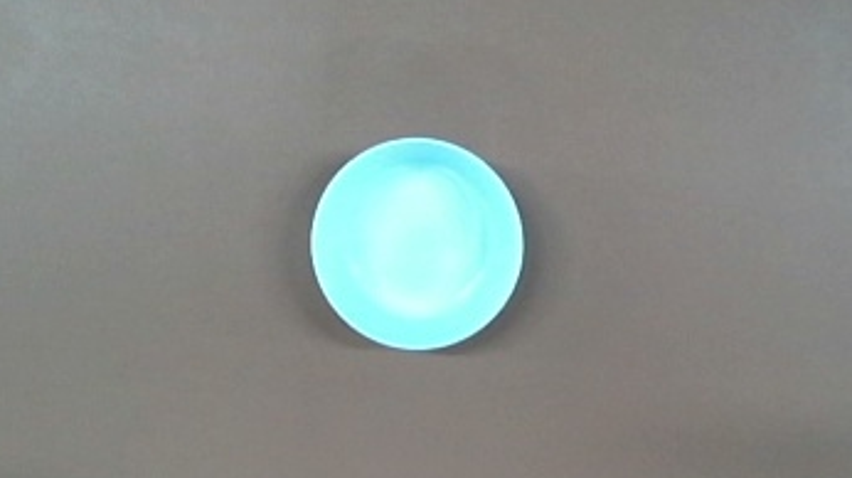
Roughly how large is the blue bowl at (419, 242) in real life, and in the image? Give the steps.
Physical size ≈ 12.3 cm
Edge pixels: (311, 245), (525, 245)
Size in pixels = 525 − 311 = 214 px
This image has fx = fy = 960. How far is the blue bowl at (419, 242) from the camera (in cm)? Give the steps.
Depth = focal length × physical size / size in pixels = 960 × 12.3 / 214 = 55.2 cm
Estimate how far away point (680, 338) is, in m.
0.594
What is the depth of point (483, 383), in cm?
59.4
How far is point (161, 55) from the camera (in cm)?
55.9
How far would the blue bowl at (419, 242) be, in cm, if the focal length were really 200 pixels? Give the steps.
Depth = focal length × physical size / size in pixels = 200 × 12.3 / 214 = 11.5 cm
